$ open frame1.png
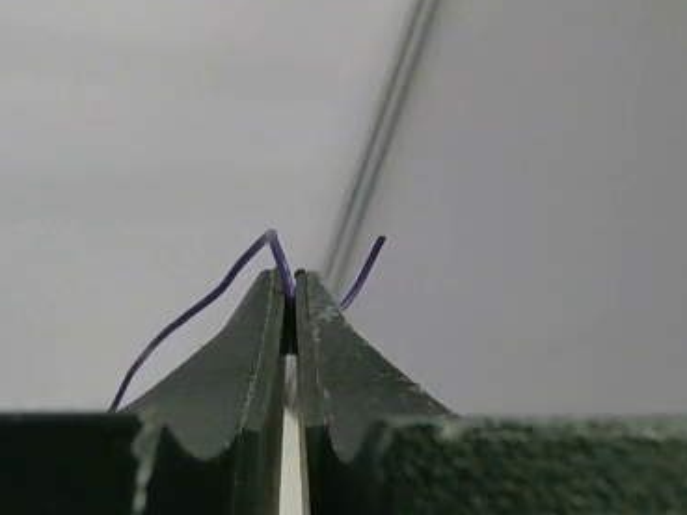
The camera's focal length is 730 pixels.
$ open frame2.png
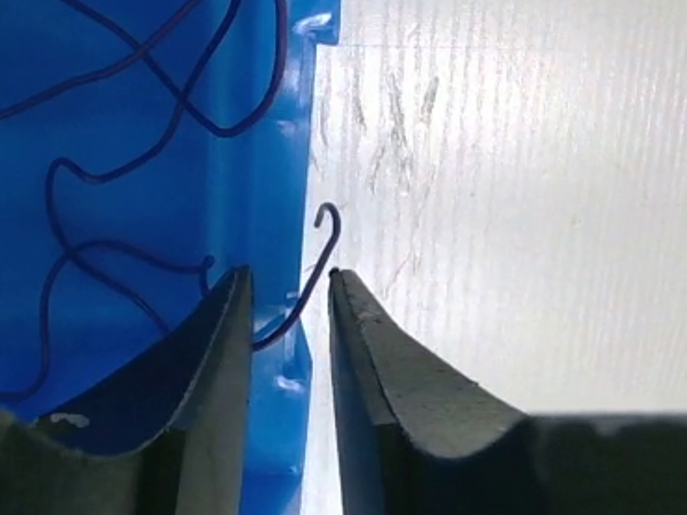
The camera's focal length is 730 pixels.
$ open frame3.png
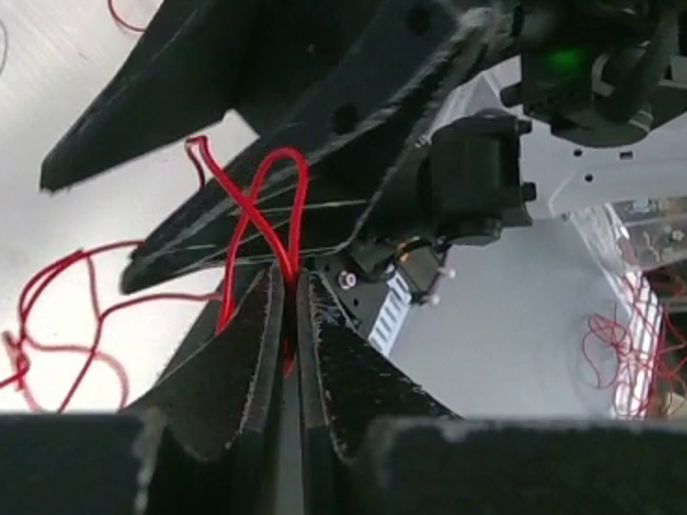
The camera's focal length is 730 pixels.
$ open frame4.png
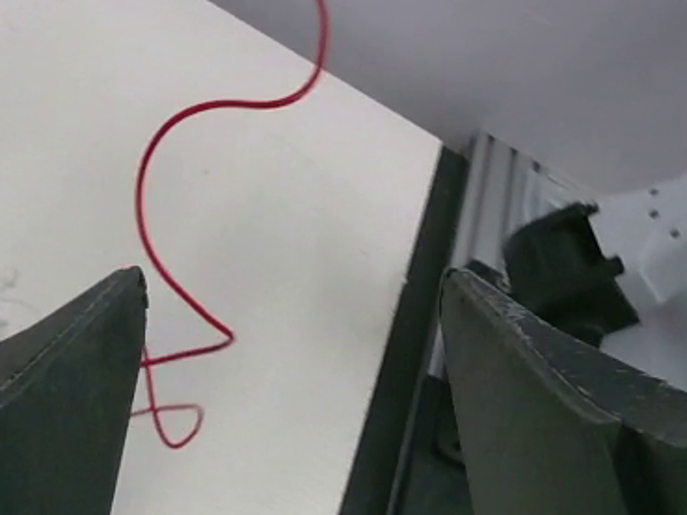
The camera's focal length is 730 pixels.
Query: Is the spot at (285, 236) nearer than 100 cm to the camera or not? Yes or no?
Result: Yes
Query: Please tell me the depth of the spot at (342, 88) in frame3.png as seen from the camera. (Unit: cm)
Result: 18.8 cm
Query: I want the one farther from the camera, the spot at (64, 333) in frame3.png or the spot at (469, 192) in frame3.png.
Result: The spot at (469, 192) in frame3.png
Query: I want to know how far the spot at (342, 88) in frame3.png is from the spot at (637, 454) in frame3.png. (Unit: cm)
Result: 16.3 cm
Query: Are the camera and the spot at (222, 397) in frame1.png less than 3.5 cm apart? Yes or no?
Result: No
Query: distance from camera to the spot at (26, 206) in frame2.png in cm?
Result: 18.9 cm
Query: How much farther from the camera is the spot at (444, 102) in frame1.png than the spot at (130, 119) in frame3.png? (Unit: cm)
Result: 83.4 cm
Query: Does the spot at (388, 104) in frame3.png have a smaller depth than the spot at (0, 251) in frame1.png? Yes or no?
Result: Yes
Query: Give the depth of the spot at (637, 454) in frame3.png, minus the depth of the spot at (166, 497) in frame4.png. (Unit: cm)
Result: -37.2 cm
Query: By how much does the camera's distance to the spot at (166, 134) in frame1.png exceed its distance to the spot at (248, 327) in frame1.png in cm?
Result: 73.9 cm
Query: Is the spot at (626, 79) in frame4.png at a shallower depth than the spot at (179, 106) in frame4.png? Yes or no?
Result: No
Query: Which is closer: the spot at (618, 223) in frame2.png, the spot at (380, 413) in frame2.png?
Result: The spot at (380, 413) in frame2.png
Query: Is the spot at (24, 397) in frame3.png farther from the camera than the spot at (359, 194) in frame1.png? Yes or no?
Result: No
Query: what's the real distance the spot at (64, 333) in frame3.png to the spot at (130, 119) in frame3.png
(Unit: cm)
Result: 23.4 cm
